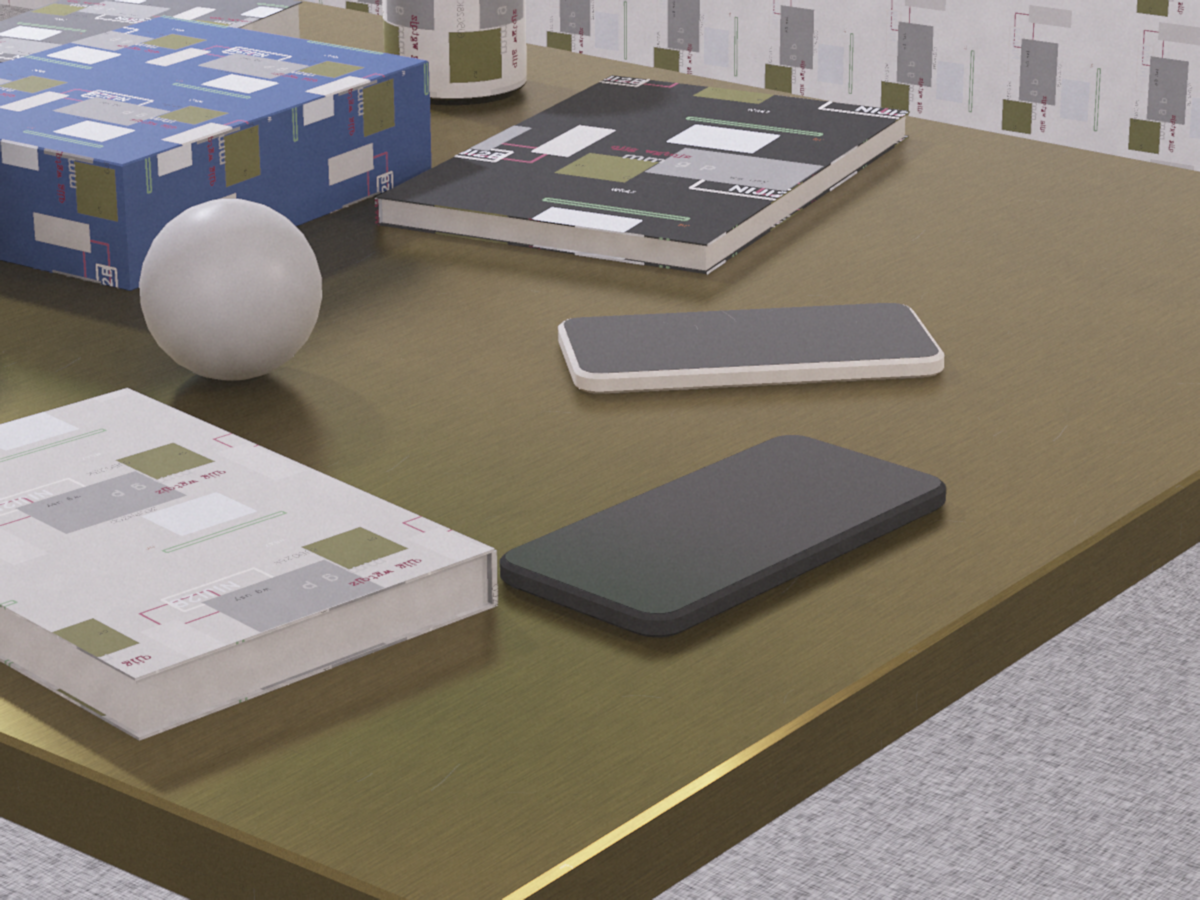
The additional distance from the camera to pixel (368, 43), beyond pixel (724, 143), is 0.24 m.
In the real scene, the phone near (721, 534) and the ball near (230, 289) are separated by 0.23 m, point to point.
Pixel (88, 470) and pixel (341, 360) are 0.18 m apart.
Depth-wise, of pixel (497, 210) and the ball near (230, 289), the nearer is the ball near (230, 289).
The camera depth at the phone near (721, 534) is 1.03 m.
Out of pixel (88, 470) and the box near (193, 137), the one further from the camera is the box near (193, 137).
From the lens, pixel (331, 509) is about 1.02 m away.
